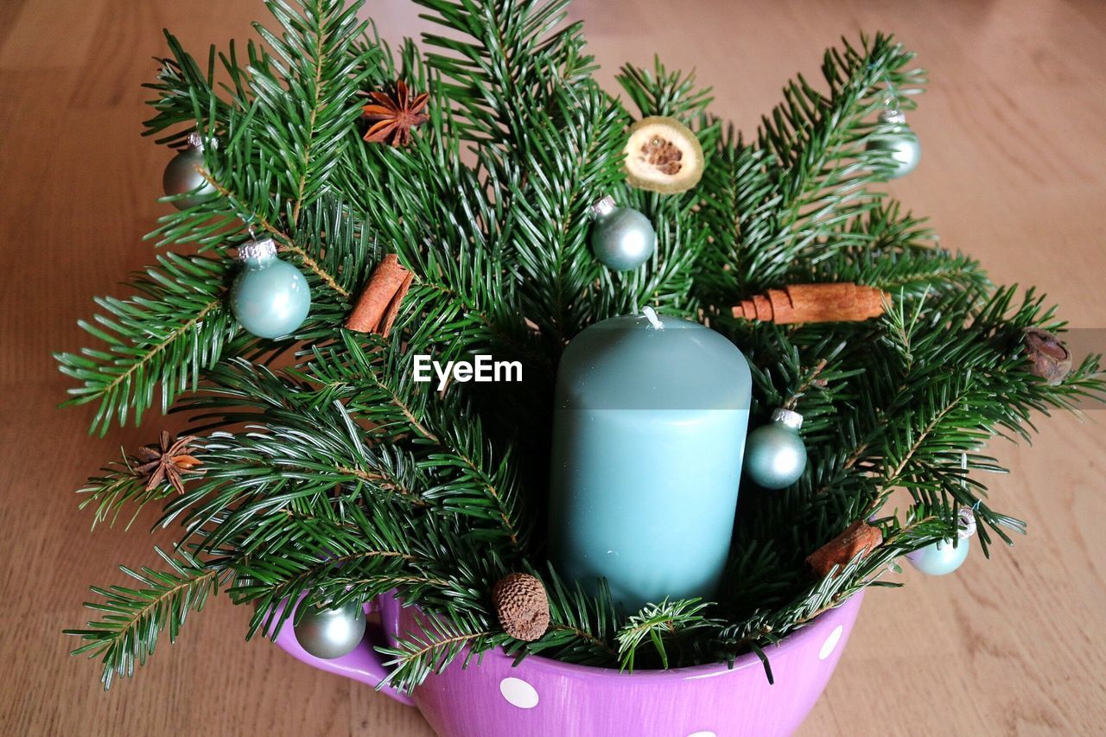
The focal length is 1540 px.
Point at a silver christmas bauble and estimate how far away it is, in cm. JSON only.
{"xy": [777, 452], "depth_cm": 50.8}
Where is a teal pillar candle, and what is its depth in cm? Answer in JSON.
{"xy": [646, 456], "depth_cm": 47.0}
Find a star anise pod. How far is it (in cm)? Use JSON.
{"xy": [167, 461], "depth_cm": 46.2}
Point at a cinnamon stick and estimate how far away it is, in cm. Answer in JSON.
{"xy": [814, 303], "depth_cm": 55.0}
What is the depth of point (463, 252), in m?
0.51
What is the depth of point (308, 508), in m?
0.48
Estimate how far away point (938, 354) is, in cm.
52.6
